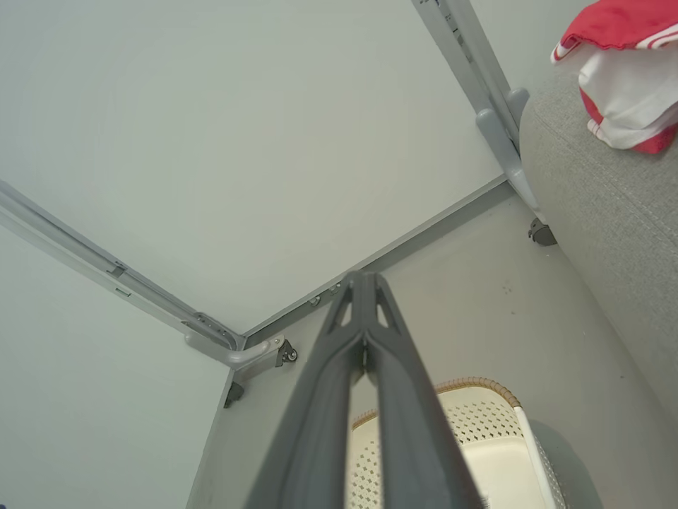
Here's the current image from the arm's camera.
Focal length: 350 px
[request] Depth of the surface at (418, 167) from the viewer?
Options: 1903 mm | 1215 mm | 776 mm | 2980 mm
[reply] 776 mm
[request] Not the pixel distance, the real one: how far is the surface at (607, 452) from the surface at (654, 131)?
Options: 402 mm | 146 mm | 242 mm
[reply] 402 mm
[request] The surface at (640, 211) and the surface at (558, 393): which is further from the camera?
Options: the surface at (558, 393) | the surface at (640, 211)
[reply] the surface at (558, 393)
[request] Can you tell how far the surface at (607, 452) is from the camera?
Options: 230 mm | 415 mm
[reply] 415 mm
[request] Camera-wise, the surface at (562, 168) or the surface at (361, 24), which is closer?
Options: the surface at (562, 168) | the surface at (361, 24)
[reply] the surface at (562, 168)
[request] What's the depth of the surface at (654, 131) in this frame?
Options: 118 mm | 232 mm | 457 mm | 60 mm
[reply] 232 mm
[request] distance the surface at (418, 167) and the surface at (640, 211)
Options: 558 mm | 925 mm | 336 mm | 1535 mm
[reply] 558 mm
